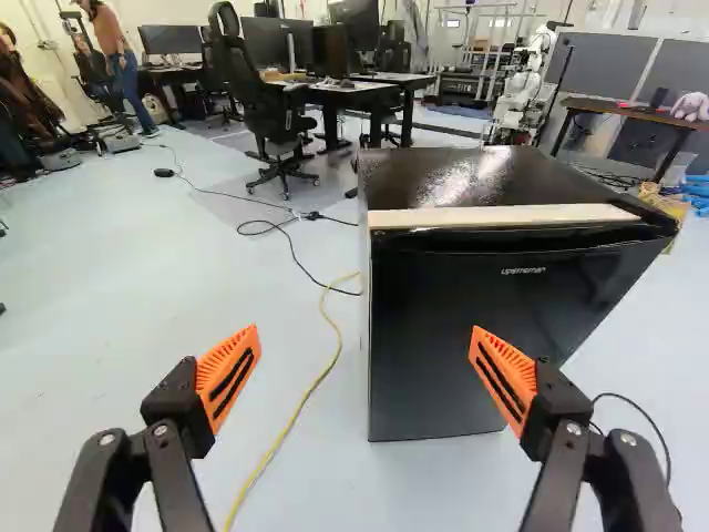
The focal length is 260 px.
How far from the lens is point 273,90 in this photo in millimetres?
1593

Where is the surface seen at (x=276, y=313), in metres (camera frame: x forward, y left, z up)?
(1.277, 0.431, -0.176)

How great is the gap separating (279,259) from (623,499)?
1.629 meters

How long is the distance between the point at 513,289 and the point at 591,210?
0.173m

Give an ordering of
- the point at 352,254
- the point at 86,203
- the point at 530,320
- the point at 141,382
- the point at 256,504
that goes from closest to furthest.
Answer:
1. the point at 530,320
2. the point at 256,504
3. the point at 141,382
4. the point at 352,254
5. the point at 86,203

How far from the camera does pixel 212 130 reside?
163.79 inches

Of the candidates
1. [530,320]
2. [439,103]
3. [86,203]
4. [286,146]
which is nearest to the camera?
[530,320]

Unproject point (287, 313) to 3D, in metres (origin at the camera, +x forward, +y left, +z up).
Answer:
(1.275, 0.376, -0.176)

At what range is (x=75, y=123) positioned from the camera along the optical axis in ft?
13.962

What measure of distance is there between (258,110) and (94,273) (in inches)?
56.36

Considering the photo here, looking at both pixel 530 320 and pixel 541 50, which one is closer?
pixel 530 320

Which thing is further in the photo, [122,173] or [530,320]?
[122,173]

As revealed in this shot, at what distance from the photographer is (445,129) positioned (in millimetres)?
4109

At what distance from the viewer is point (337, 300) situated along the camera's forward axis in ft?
4.363

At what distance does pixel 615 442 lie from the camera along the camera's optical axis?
99 millimetres

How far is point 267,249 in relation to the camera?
1671 mm

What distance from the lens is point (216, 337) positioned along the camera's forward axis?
1.178m

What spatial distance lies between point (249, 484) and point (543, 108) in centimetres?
363.9

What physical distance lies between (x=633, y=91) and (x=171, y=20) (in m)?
6.033

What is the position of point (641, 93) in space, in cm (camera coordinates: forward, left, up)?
(227.7, -250.0, 165.7)

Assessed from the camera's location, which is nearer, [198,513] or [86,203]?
[198,513]

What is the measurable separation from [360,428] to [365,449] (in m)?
0.063

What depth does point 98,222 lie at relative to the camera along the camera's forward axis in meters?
2.019
